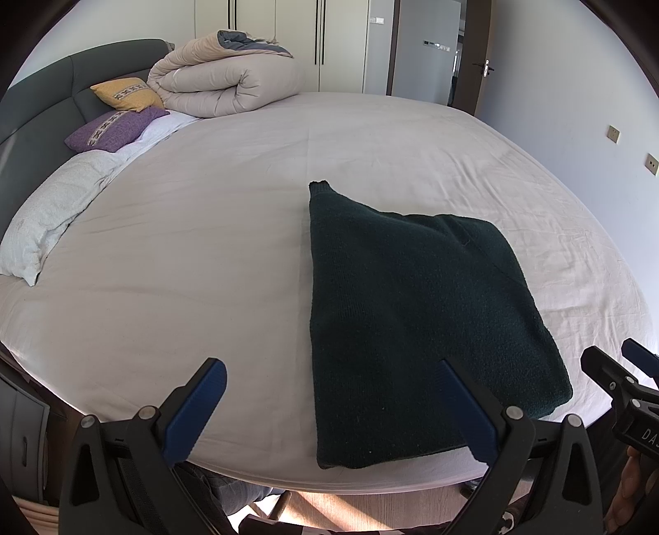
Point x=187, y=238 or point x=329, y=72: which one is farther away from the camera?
point x=329, y=72
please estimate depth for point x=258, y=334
9.1 in
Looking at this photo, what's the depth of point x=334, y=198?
13.0 in
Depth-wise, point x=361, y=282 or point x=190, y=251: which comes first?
point x=361, y=282
